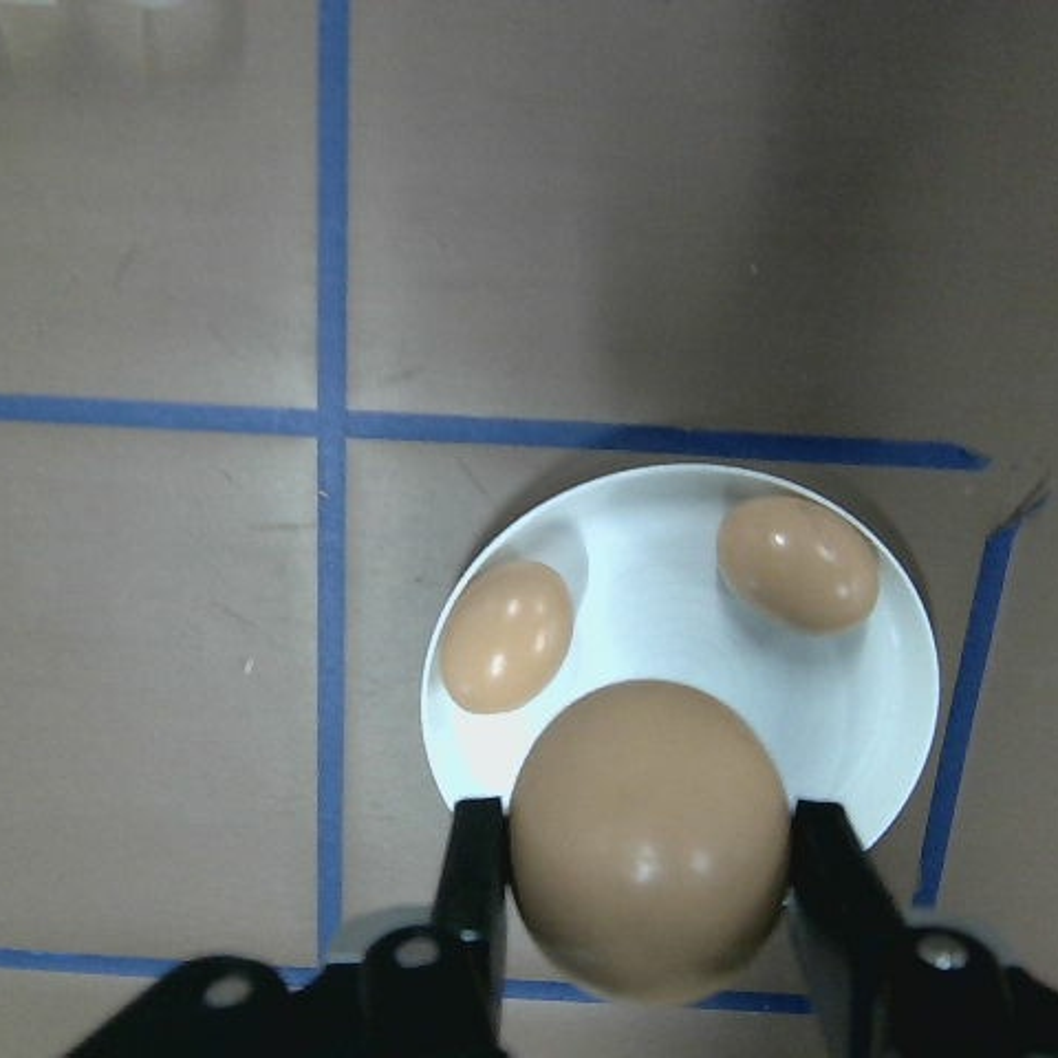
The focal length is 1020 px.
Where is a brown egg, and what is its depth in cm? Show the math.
Pixel: (646, 840)
Endpoints: (639, 999), (658, 682)
Size in the image = √((658 − 639)² + (999 − 682)²) = 318 px
Actual size ≈ 4.5 cm
Distance from the camera = focal length × actual size / size in the image = 1020 × 4.5 / 318 = 14.4 cm
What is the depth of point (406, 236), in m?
0.313
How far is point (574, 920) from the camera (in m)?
0.139
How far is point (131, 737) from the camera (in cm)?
36.3
